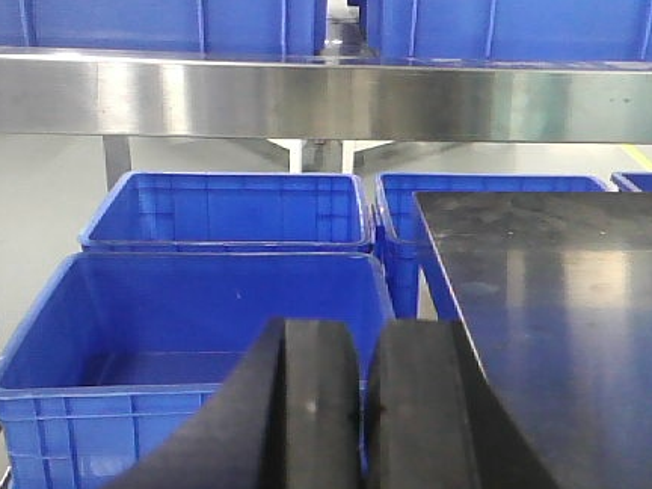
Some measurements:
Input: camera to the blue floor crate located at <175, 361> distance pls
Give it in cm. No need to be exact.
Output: About 107 cm.
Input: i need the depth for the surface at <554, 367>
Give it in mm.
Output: Looks like 393 mm.
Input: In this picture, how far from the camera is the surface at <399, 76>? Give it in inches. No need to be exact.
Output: Close to 22 in.
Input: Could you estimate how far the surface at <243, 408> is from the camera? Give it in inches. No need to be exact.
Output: Roughly 4 in from the viewpoint.
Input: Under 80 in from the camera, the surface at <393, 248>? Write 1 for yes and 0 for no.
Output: 1
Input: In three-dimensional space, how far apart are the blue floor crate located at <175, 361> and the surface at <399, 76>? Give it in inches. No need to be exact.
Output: roughly 25 in
